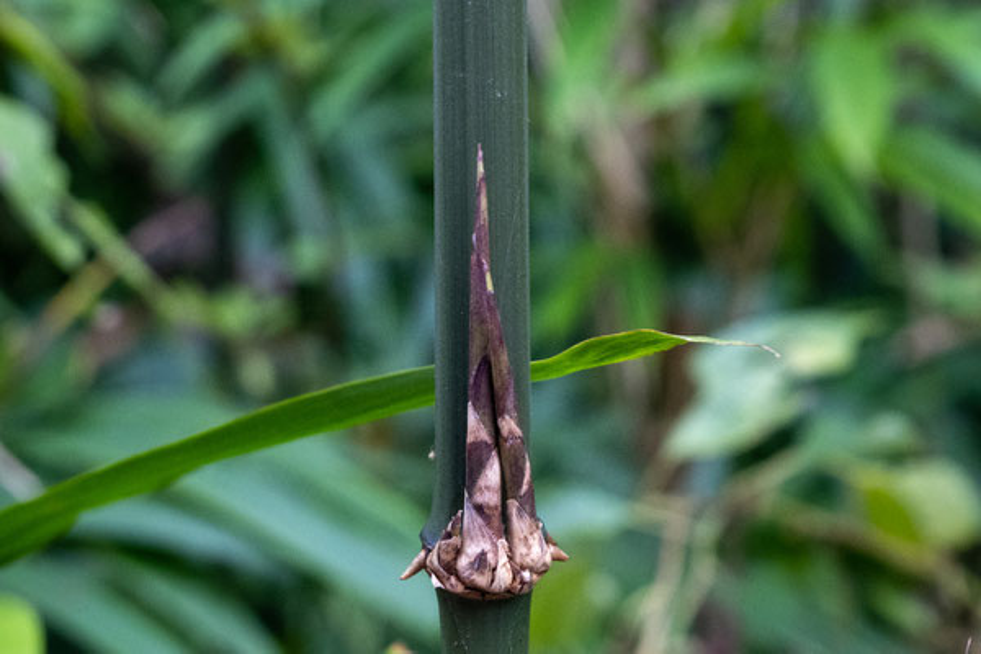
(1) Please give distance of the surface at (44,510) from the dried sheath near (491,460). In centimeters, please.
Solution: 8 centimetres
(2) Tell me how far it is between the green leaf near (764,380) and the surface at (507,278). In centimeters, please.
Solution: 27 centimetres
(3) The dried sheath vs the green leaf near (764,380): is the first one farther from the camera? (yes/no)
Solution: No
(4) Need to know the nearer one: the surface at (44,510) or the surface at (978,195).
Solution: The surface at (44,510)
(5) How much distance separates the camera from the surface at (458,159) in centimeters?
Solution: 21 centimetres
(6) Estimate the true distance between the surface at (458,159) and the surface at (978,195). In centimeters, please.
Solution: 37 centimetres
